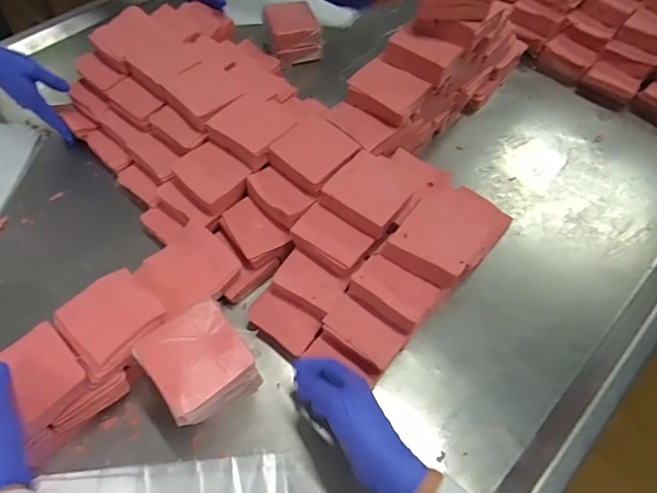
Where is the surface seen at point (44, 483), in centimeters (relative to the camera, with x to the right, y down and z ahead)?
(-31.4, 26.3, 48.1)

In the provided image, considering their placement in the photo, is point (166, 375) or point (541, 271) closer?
point (166, 375)

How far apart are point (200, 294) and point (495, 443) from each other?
393 millimetres

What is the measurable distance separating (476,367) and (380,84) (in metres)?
0.40

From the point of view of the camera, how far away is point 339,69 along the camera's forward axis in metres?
0.86

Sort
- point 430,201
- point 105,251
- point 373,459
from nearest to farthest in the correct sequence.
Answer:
1. point 373,459
2. point 430,201
3. point 105,251

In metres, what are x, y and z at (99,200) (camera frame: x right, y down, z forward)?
(-0.358, -0.071, 0.684)

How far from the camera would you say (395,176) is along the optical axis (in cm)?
62.9

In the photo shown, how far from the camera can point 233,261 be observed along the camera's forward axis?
1.894 feet

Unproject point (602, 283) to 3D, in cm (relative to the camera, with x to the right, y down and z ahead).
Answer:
(38.8, 5.3, 67.6)

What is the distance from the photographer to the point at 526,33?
3.053ft

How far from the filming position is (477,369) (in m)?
0.59

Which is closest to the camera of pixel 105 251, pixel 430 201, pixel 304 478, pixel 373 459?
pixel 373 459

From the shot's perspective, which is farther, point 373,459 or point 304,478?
point 304,478

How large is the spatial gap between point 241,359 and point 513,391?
355 millimetres

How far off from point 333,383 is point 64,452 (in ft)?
1.08

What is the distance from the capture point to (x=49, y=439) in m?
0.50

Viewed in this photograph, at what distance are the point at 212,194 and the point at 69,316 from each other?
0.731 feet

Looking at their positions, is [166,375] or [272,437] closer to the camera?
[166,375]

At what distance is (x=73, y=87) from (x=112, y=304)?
42.6cm

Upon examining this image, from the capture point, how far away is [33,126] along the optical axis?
759 mm

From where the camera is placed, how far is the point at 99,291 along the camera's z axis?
20.37 inches

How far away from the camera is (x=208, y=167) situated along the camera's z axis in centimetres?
60.9
